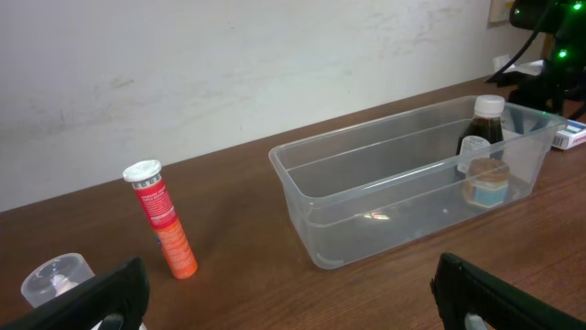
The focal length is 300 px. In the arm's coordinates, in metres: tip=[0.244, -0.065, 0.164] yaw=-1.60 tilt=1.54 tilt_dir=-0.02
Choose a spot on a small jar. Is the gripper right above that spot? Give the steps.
Small jar: pixel (487, 175)
Going straight down, the gripper lands: below the image
Offset right in the image ≈ 0.203 m
Offset up in the image ≈ 0.217 m
Image right, in the arm's axes = (cos(yaw), sin(yaw)) = (cos(-1.60), sin(-1.60)) = (-0.029, -1.000)
Image up, in the arm's axes = (-sin(yaw), cos(yaw)) = (1.000, -0.029)
Move = offset right · image right + offset up · image up = 0.203 · (-0.029, -1.000) + 0.217 · (1.000, -0.029) = (0.211, -0.209) m
New position = tip + move = (0.244, -0.065) + (0.211, -0.209) = (0.455, -0.274) m
Distance to move = √(0.211² + (-0.209)²) = 0.297 m
Lined up (within 0.02 m)? 0.297 ≥ 0.02, so no
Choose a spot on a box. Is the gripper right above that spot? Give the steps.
Box: pixel (373, 183)
Going straight down, the gripper lands: below the image
Offset right in the image ≈ 0.064 m
Offset up in the image ≈ 0.167 m
Image right, in the arm's axes = (cos(yaw), sin(yaw)) = (cos(-1.60), sin(-1.60)) = (-0.029, -1.000)
Image up, in the arm's axes = (-sin(yaw), cos(yaw)) = (1.000, -0.029)
Move = offset right · image right + offset up · image up = 0.064 · (-0.029, -1.000) + 0.167 · (1.000, -0.029) = (0.165, -0.069) m
New position = tip + move = (0.244, -0.065) + (0.165, -0.069) = (0.409, -0.134) m
Distance to move = √(0.165² + (-0.069)²) = 0.179 m
Lined up (within 0.02 m)? 0.179 ≥ 0.02, so no
